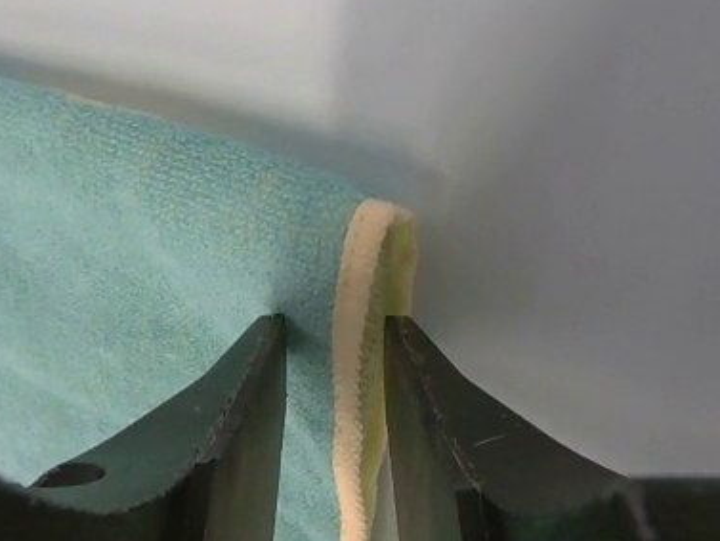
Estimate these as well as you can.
Q1. Which is at a greater distance from the camera, the point at <678, 71> or the point at <266, 23>? Answer in a sentence.
A1. That's the point at <266, 23>.

Q2. What's the depth of the point at <113, 304> in this frame? Answer in a sentence.
A2. It's 0.20 m away.

Q3. Which is closer: the point at <625, 417>, the point at <176, 10>? Tell me briefly.
A3. Looks like the point at <625, 417>.

Q4. Does the point at <715, 31> or the point at <272, 132> sit farther from the camera? Answer in a sentence.
A4. I'd go with the point at <272, 132>.

Q5. Judging from the image, how far is the point at <176, 10> from the point at <272, 132>? Answer in a sentence.
A5. I get 0.04 m.

Q6. Distance between the point at <715, 31> and the point at <625, 417> please
Answer in a sentence.
A6. I get 0.07 m.

